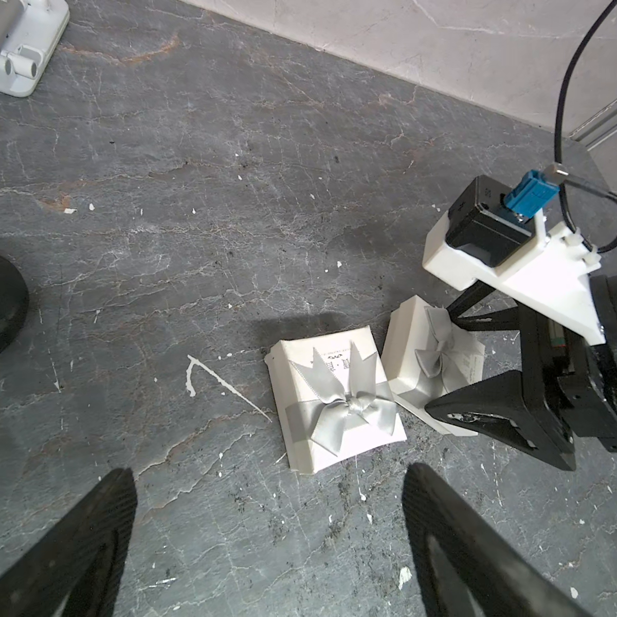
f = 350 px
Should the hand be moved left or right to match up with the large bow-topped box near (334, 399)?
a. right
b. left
a.
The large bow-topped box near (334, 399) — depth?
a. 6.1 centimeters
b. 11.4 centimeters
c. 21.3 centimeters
c.
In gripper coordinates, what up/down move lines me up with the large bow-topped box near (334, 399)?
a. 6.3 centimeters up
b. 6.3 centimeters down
b.
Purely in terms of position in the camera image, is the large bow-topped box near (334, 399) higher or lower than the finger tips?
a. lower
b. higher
b.
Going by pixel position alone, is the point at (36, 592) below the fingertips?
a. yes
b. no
a.
